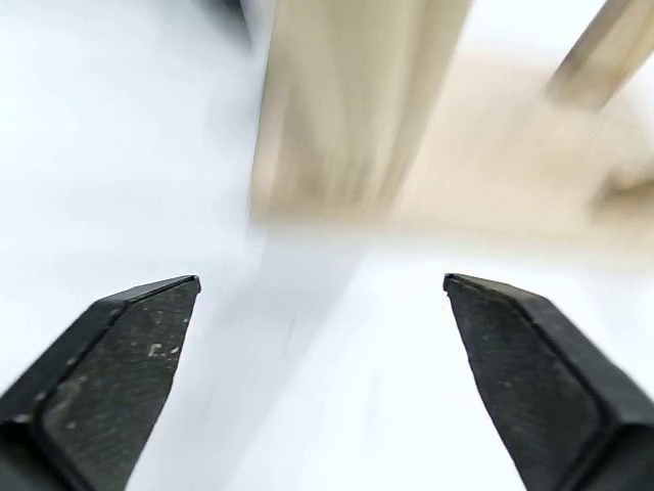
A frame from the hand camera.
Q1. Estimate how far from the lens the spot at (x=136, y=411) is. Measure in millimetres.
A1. 67

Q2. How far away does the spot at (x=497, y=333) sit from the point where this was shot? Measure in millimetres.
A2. 72

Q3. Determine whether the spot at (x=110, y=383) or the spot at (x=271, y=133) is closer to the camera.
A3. spot at (x=110, y=383)

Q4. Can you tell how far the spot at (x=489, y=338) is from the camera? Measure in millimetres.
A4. 75

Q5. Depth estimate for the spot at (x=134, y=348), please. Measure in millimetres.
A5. 68

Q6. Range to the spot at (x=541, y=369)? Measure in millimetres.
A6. 58

